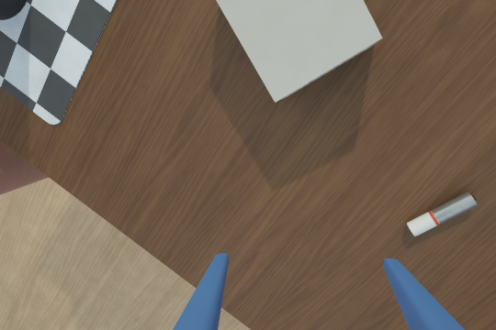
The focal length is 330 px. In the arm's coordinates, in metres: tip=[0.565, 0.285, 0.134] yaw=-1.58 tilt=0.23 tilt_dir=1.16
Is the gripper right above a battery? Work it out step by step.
Battery: at (442, 214)
Going straight down, the gripper lands at: (323, 174)
Error right in the picture ~ 0.079 m
Error up in the picture ~ -0.016 m
Picture right, in the arm's axes = (cos(yaw), sin(yaw)) = (cos(-1.58), sin(-1.58)) = (-0.009, -1.000)
Picture up, in the arm's axes = (-sin(yaw), cos(yaw)) = (1.000, -0.009)
Move = error right * picture right + error up * picture up = 0.079 * (-0.009, -1.000) + (-0.016) * (1.000, -0.009) = (-0.017, -0.079) m
Goal = tip + move = (0.565, 0.285) + (-0.017, -0.079) = (0.548, 0.206) m
Length of the move = sqrt((-0.017)**2 + (-0.079)**2) = 0.081 m
Lined up (within 0.02 m)? 0.081 >= 0.02, so no
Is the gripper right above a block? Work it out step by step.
Block: at (299, 38)
Going straight down, the gripper lands at: (323, 174)
Error right in the picture ~ -0.017 m
Error up in the picture ~ 0.087 m
Picture right, in the arm's axes = (cos(yaw), sin(yaw)) = (cos(-1.58), sin(-1.58)) = (-0.009, -1.000)
Picture up, in the arm's axes = (-sin(yaw), cos(yaw)) = (1.000, -0.009)
Move = error right * picture right + error up * picture up = -0.017 * (-0.009, -1.000) + 0.087 * (1.000, -0.009) = (0.087, 0.016) m
Goal = tip + move = (0.565, 0.285) + (0.087, 0.016) = (0.652, 0.301) m
Length of the move = sqrt(0.087**2 + 0.016**2) = 0.088 m
Lined up (within 0.02 m)? 0.088 >= 0.02, so no
